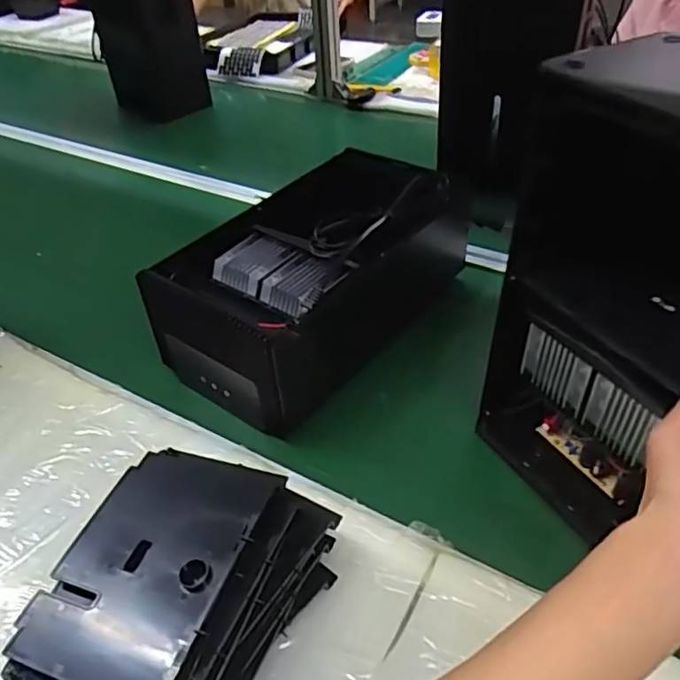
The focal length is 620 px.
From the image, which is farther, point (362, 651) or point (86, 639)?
point (362, 651)

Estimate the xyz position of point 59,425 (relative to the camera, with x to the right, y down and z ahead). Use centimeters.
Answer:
(-29.1, 8.9, 63.9)

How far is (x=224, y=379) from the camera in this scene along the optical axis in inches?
24.97

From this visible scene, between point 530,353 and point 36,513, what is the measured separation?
470mm

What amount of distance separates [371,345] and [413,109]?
0.771 m

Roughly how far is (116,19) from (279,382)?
1.015 metres

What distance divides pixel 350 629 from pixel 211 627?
126 mm

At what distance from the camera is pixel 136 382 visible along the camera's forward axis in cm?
117.7

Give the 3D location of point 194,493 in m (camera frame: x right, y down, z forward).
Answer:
(-0.108, 0.114, 0.456)

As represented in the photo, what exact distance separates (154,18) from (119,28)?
0.091m

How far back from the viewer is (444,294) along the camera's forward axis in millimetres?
767

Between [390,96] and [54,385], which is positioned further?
[390,96]

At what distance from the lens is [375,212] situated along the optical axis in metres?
0.666

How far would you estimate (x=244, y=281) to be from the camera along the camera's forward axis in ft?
2.135

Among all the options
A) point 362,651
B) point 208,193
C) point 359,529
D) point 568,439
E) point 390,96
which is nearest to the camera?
point 362,651

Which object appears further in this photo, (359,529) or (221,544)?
(359,529)

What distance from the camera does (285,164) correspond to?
1.529 metres

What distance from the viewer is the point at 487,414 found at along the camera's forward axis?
611mm

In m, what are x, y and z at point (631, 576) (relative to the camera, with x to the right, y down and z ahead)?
(0.141, 0.114, 0.297)

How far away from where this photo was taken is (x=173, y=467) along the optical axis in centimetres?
48.0

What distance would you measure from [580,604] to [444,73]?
0.836 m

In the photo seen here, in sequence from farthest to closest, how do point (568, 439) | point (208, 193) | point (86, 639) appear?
point (208, 193)
point (568, 439)
point (86, 639)

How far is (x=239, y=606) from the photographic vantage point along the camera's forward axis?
40.2cm
